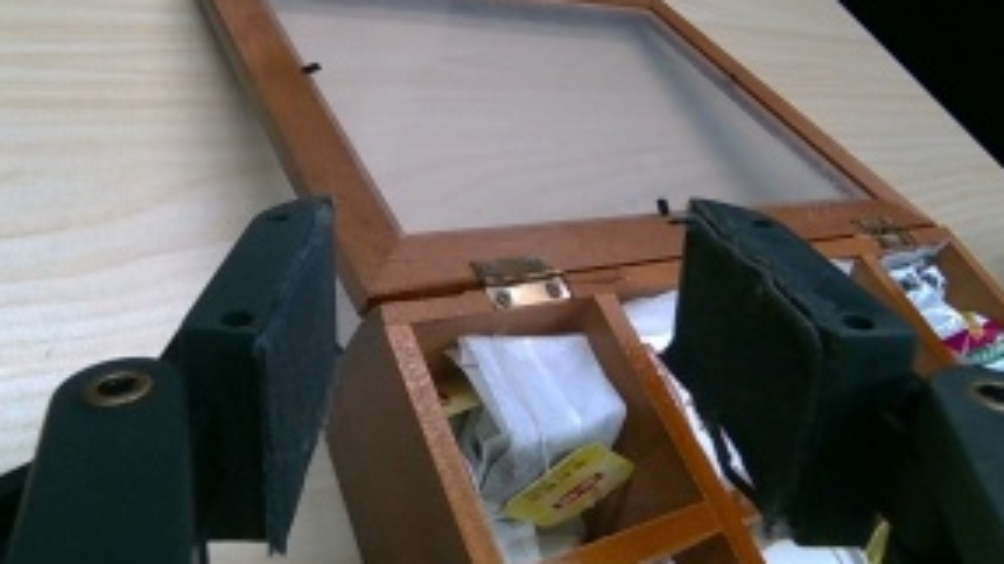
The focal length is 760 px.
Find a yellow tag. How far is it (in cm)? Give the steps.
Position in the image: (589, 474)
Endpoints: (526, 520), (613, 455)
Span in the image = sqrt((613 - 526)**2 + (520 - 455)**2) = 109 px
Real span ~ 2.6 cm
Distance from the camera = focal length * real span / span in the image = 760 * 2.6 / 109 = 18.1 cm
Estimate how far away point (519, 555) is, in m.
0.173
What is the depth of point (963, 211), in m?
0.449
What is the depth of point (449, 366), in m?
0.187
